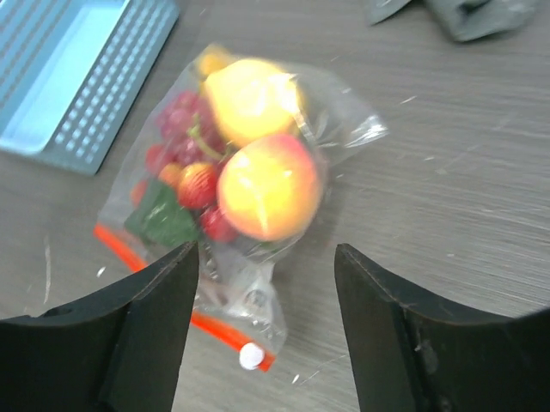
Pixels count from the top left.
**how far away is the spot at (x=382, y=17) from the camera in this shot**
approx. 39.1 centimetres

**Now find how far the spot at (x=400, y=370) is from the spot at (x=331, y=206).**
approx. 25.9 centimetres

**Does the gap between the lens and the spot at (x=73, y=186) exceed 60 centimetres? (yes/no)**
no

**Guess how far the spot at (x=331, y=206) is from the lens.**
approx. 33.2 centimetres

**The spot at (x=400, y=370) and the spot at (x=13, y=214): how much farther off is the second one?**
approx. 34.5 centimetres

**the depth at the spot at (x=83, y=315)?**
approx. 7.2 centimetres

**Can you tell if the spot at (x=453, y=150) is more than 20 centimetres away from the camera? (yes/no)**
yes

